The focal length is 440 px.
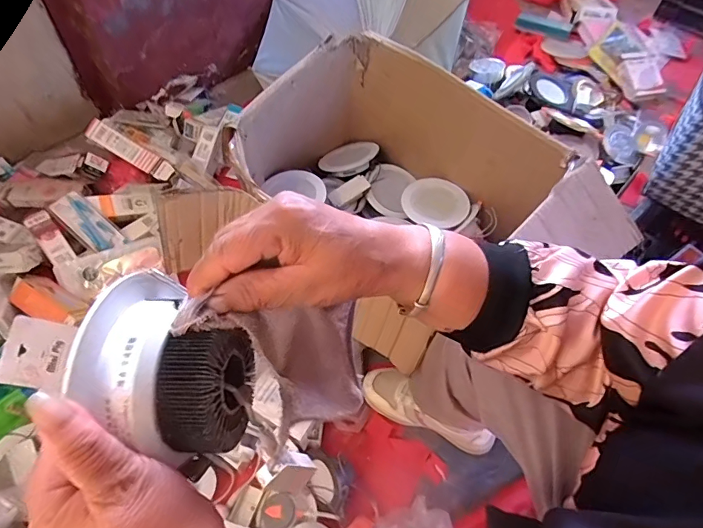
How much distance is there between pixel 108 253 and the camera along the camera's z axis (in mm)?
898

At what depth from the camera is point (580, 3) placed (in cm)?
166.8

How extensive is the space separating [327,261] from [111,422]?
0.445 feet

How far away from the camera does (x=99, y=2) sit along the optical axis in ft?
3.343

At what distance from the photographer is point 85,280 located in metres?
0.888

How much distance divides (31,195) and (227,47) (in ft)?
2.370

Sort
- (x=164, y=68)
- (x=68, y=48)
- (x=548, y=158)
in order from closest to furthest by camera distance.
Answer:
(x=548, y=158) → (x=68, y=48) → (x=164, y=68)

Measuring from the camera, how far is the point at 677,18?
1653 mm

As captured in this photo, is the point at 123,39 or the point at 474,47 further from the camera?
the point at 474,47

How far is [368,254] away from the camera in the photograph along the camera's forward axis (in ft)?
0.818

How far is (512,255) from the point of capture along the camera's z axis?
306mm

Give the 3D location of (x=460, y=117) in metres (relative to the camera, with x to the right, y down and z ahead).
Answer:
(0.192, -0.259, 0.784)

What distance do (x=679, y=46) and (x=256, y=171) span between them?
1.668 meters

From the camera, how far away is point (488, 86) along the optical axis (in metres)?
0.960

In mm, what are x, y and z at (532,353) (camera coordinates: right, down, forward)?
(125, 62, 306)

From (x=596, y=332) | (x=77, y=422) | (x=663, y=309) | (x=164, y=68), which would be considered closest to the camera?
(x=77, y=422)

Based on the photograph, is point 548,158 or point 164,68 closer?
point 548,158

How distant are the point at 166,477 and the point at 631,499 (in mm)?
242

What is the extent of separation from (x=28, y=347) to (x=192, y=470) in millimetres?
545

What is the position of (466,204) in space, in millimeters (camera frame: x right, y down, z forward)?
(234, -122, 904)

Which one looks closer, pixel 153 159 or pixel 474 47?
pixel 153 159

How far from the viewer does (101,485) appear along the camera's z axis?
0.201 meters

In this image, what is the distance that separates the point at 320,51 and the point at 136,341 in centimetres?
73.2
